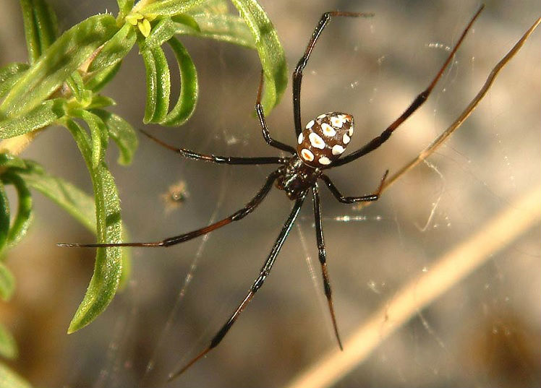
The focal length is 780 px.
**If I drew a straight line from the surface at (241, 248) to the thin twig @ (461, 117), how long would it be in centimetres?**
3.1

**What is the distance between the camera and the thin twig @ (461, 117) in centimetres?**
7.5

**Has the surface at (492, 157) got more than 4 cm of space between it and the camera? True or false?**
True.

**Depth of the surface at (98, 333) from the viewer in centimetres?**
8.9

**Tell me how far into the scene the surface at (241, 248) sits, measured from the camera. I need it in centimetres.**
9.2

